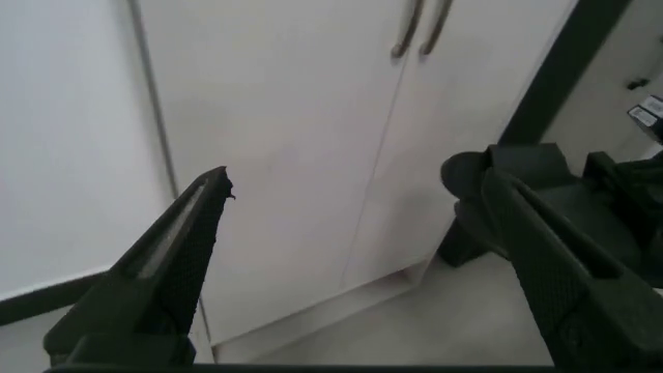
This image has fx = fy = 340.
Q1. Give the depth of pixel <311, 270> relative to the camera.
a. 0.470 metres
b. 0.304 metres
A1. a.

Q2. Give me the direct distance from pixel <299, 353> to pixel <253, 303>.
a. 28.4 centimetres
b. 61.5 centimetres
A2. a.

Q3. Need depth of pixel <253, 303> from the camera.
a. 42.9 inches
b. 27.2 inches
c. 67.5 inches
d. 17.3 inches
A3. d.

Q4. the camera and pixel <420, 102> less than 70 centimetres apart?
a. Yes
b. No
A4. a.

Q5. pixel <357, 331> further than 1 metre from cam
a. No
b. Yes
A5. a.

